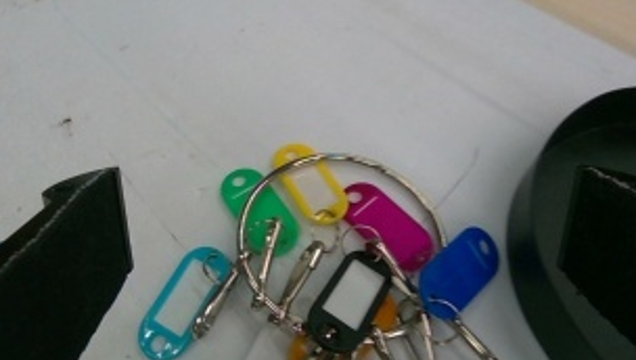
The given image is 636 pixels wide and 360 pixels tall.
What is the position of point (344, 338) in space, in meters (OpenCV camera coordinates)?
(0.009, 0.056, 0.164)

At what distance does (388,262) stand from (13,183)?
181mm

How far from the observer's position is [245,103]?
23.6 cm

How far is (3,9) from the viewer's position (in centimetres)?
27.7

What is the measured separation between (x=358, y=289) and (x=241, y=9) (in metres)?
0.185

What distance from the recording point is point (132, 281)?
18.8 cm

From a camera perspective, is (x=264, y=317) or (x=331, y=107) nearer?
(x=264, y=317)

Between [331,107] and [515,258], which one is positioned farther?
[331,107]

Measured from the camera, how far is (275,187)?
0.209 metres

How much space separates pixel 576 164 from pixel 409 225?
0.087 metres

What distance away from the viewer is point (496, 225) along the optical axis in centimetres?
20.3

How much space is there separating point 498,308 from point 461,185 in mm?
56

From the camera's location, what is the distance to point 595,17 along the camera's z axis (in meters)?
0.292

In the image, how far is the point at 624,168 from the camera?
0.215 m

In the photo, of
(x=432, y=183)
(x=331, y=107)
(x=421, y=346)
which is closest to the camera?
(x=421, y=346)

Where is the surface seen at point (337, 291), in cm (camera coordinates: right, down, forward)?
(0.7, 4.3, 17.6)

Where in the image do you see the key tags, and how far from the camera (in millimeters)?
[354, 294], 177 millimeters

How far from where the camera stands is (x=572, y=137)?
0.721 feet
